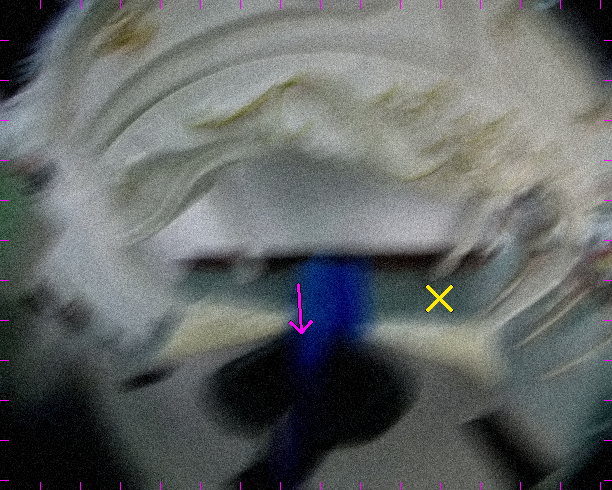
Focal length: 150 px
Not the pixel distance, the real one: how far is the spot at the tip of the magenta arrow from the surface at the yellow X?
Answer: 735 millimeters
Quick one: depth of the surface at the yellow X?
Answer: 510 millimeters
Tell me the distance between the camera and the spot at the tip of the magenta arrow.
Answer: 93 millimeters
